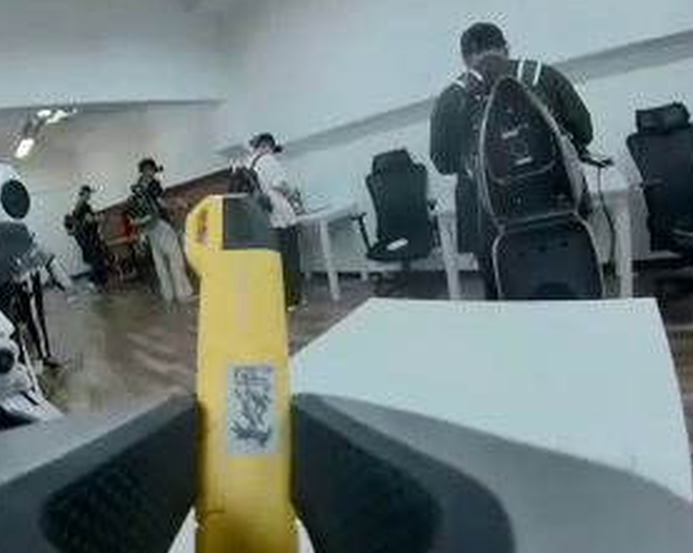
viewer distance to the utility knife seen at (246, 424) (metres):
0.11
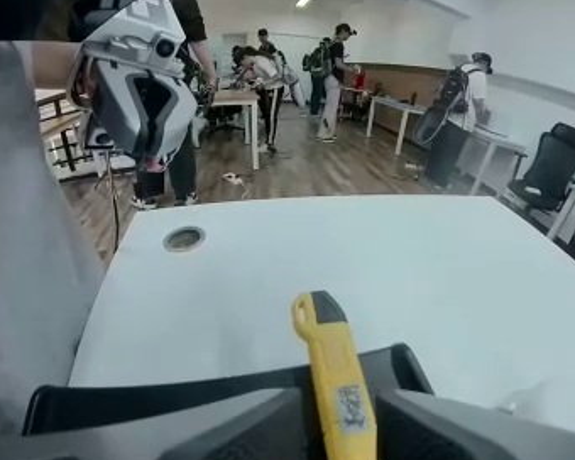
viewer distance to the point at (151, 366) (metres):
0.22
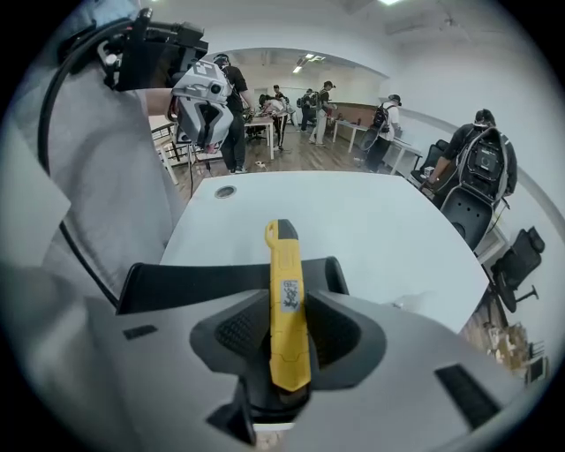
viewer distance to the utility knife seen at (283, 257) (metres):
0.11
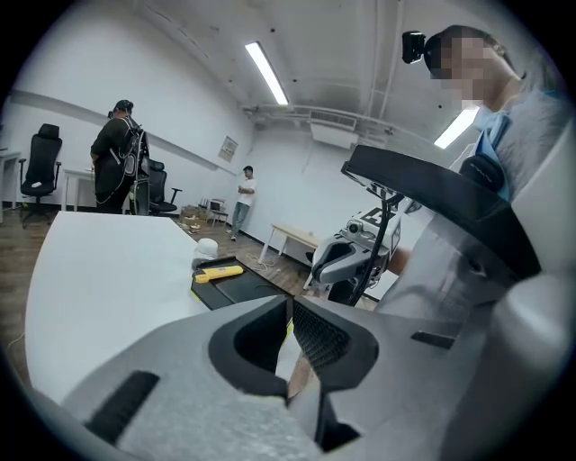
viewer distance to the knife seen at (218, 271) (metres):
0.27
